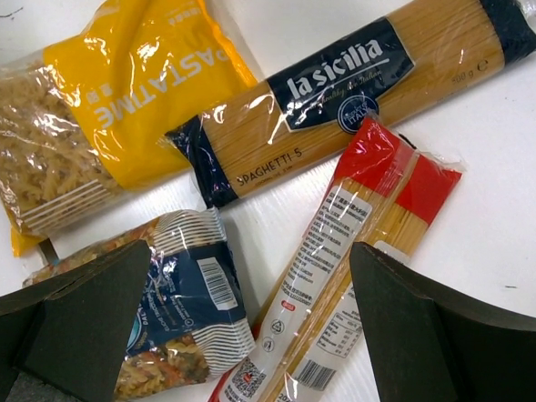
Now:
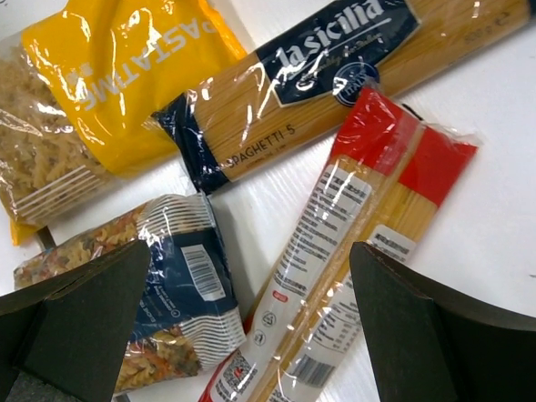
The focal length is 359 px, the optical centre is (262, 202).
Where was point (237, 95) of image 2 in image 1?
[249, 120]
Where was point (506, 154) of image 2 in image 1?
[485, 180]
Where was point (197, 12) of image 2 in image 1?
[212, 41]
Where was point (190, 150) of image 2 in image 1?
[202, 168]
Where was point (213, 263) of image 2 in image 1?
[225, 274]
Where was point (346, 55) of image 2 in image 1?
[350, 88]
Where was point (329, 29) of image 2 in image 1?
[335, 65]
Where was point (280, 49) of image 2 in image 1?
[290, 80]
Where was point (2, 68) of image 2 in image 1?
[18, 84]
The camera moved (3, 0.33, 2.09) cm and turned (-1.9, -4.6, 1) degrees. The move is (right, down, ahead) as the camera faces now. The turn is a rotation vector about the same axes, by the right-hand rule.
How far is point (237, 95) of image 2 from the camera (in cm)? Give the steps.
In image 1: (249, 120)
Lens distortion: small
Without the rotation = (249, 120) rotated by (1.9, 4.6, -1) degrees = (276, 107)
Shift in x = 276 - 237 = 39 px
Pixels from centre = 276 - 262 = 14 px
Depth = (focal length * move right - pixels from centre * move ahead) / shift = (359 * 3 - 14 * 2.09) / 39 = (1077 - 29.26) / 39 = 1047.74 / 39 = 26.9 cm
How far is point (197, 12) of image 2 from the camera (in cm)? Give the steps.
In image 1: (212, 41)
Lens distortion: small
Without the rotation = (212, 41) rotated by (1.9, 4.6, -1) degrees = (238, 29)
Shift in x = 238 - 197 = 41 px
Pixels from centre = 238 - 262 = -24 px
Depth = (focal length * move right - pixels from centre * move ahead) / shift = (359 * 3 - (-24) * 2.09) / 41 = (1077 - (-50.16)) / 41 = 1127.16 / 41 = 27.5 cm
